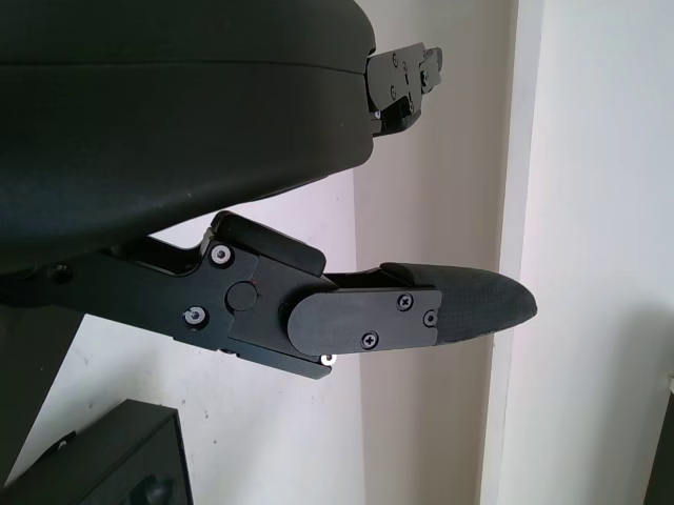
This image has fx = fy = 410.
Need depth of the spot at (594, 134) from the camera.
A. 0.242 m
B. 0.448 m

B. 0.448 m

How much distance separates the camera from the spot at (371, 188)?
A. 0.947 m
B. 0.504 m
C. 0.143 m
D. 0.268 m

B. 0.504 m

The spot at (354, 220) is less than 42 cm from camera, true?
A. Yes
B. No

B. No

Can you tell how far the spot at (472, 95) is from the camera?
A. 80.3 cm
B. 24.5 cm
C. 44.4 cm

C. 44.4 cm

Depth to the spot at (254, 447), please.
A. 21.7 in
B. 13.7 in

B. 13.7 in

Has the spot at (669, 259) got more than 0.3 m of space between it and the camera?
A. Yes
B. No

A. Yes

